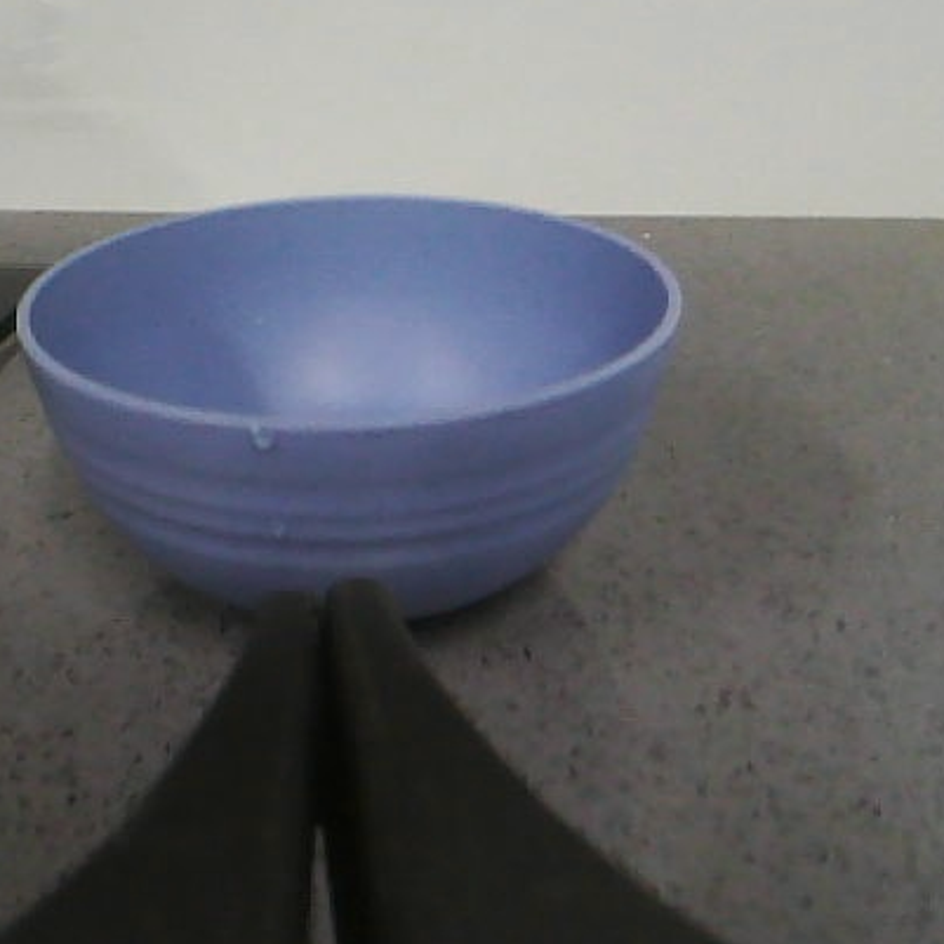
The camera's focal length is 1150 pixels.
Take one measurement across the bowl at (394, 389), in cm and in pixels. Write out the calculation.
Actual span ≈ 12.1 cm
Edge pixels: (34, 379), (642, 421)
Span in pixels = sqrt((642 - 34)^2 + (421 - 379)^2) = 609 px
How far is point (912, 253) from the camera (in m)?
0.489
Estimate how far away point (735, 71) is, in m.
0.515
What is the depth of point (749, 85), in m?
0.517
